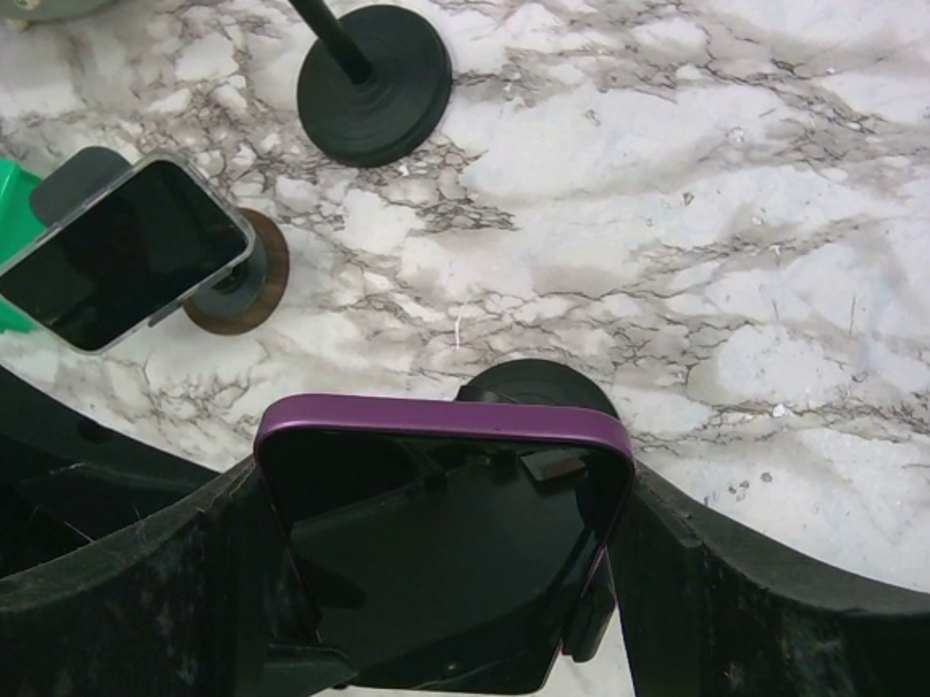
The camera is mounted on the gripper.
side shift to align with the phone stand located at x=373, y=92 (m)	0.056 to the left
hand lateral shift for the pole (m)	0.073 to the left
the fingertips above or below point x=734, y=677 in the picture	above
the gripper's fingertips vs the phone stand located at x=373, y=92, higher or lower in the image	lower
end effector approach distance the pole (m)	0.330
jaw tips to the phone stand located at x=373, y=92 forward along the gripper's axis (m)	0.337
